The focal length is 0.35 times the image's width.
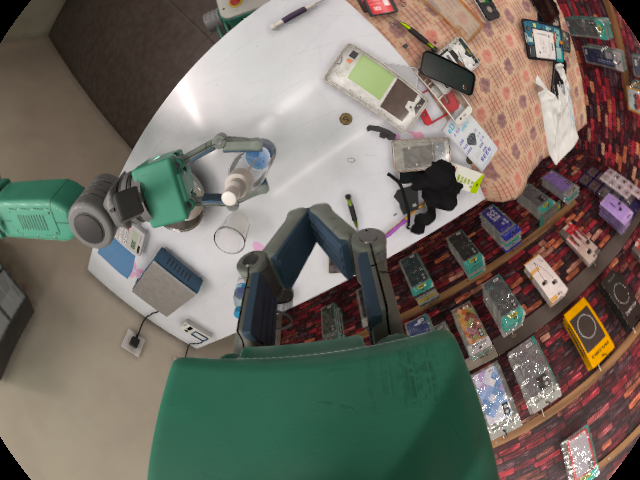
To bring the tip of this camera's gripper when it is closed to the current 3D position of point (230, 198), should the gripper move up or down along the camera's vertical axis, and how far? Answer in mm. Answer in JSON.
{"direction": "up", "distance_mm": 28}

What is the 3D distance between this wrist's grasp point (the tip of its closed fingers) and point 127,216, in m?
0.148

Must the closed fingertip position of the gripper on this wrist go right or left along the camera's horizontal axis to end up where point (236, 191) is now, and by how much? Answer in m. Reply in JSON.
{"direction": "left", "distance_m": 0.064}

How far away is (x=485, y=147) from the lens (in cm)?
37.3

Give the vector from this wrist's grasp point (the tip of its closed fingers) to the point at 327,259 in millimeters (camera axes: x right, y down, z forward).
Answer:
(22, 51, 406)

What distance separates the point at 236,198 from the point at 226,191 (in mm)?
10

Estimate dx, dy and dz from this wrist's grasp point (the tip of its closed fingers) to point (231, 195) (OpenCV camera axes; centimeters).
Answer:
(-6.6, -3.0, 4.1)

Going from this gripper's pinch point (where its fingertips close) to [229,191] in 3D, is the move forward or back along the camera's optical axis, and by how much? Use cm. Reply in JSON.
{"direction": "forward", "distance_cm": 4.0}

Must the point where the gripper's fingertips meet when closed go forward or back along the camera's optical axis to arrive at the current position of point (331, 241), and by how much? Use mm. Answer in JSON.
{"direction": "back", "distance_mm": 26}

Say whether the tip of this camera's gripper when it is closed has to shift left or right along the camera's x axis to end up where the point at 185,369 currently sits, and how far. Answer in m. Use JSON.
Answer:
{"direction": "left", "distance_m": 0.029}

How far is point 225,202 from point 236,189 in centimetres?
1.4

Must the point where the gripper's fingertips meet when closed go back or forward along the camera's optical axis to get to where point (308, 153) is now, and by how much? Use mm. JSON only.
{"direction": "forward", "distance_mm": 264}

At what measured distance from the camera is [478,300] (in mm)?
776

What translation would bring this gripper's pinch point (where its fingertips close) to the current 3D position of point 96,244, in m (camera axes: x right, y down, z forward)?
(-0.270, 0.011, 0.054)

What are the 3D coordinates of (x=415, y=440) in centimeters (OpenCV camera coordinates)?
(1.6, 3.3, 2.4)

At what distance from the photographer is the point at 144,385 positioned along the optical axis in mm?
542

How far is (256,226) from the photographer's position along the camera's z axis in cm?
47.8

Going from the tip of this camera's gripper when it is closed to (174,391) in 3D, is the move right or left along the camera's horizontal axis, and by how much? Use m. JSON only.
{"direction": "left", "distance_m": 0.031}

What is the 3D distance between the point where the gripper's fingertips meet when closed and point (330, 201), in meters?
0.333
